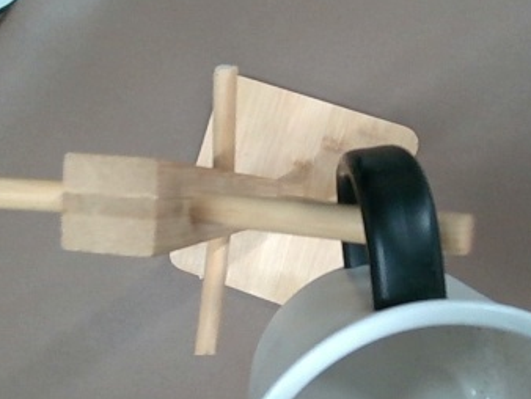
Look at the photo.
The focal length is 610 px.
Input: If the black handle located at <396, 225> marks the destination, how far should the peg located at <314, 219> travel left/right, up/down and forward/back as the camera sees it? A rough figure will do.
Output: right: 2 cm, then down: 0 cm, then back: 3 cm
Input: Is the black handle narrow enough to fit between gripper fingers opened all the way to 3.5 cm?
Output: yes
